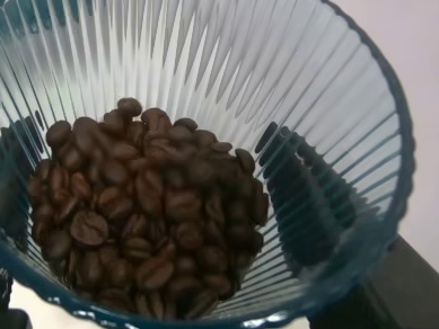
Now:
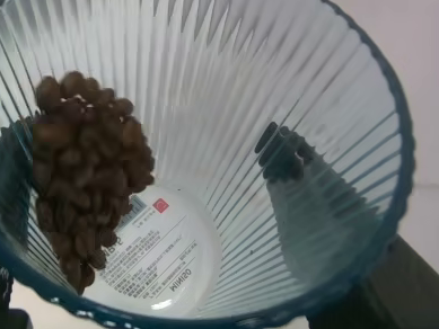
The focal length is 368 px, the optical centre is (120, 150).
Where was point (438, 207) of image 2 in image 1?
out of view
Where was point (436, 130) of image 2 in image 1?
out of view
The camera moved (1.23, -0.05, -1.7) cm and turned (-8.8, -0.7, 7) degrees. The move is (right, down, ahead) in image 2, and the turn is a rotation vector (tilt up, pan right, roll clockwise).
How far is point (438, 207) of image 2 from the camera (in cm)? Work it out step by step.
Match in image 1: out of view, so can't triangulate
Depth by eye ≈ 44.7 cm
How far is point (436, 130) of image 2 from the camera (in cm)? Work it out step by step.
Match in image 1: out of view, so can't triangulate
Depth by eye ≈ 38.3 cm
